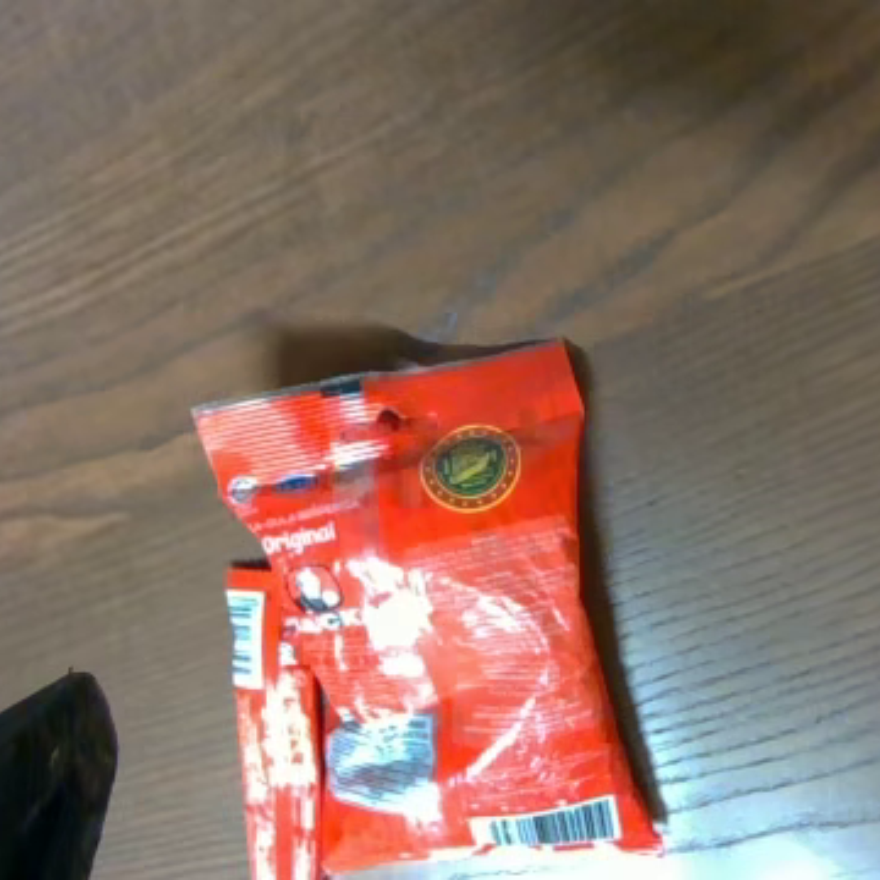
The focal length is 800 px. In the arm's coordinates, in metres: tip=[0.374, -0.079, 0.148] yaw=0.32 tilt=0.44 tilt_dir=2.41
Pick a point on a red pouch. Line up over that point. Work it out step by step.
Red pouch: pixel (277, 685)
Where the gripper would land: (606, 524)
Gap right in the picture ≈ -0.110 m
Gap up in the picture ≈ -0.059 m
Picture right, in the arm's axes = (cos(yaw), sin(yaw)) = (cos(0.32), sin(0.32)) = (0.949, 0.315)
Picture up, in the arm's axes = (-sin(yaw), cos(yaw)) = (-0.315, 0.949)
Move = gap right · picture right + gap up · picture up = -0.110 · (0.949, 0.315) + (-0.059) · (-0.315, 0.949) = (-0.086, -0.091) m
Goal = tip + move = (0.374, -0.079) + (-0.086, -0.091) = (0.288, -0.170) m
Distance to move = √((-0.086)² + (-0.091)²) = 0.125 m
Lined up before the move (within 0.02 m)? 0.125 ≥ 0.02, so no
